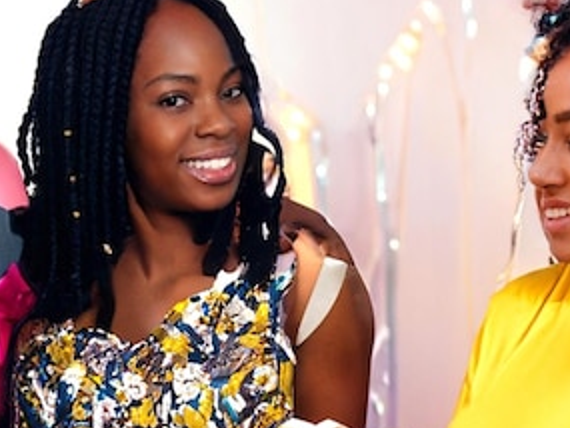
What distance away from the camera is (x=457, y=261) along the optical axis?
371 cm

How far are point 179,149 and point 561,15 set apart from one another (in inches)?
19.5

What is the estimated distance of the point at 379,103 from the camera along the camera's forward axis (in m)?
3.72

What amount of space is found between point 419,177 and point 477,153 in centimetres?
15

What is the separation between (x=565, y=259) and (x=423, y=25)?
214 cm

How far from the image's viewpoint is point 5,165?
9.50 feet

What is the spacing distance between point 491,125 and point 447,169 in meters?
0.15

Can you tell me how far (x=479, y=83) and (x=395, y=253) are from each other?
1.49 ft

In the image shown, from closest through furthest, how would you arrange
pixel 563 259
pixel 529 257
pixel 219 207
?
pixel 563 259 < pixel 219 207 < pixel 529 257

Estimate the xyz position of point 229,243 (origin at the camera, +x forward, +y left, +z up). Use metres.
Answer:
(1.98, 0.07, -0.04)

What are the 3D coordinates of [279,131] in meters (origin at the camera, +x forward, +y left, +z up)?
(3.78, 0.01, 0.20)

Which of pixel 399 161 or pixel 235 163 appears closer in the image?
pixel 235 163

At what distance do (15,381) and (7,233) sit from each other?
263 mm

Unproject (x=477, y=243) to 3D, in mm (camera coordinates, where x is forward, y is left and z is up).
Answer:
(3687, -453, -68)

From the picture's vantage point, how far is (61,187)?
204 cm

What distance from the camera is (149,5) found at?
6.59ft

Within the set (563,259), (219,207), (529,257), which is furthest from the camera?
(529,257)

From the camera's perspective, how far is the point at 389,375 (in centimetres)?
376

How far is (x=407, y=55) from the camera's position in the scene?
3.69m

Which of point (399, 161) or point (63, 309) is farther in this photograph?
point (399, 161)

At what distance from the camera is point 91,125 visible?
199 cm

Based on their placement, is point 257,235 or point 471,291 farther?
point 471,291

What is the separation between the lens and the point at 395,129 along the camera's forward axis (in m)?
3.72
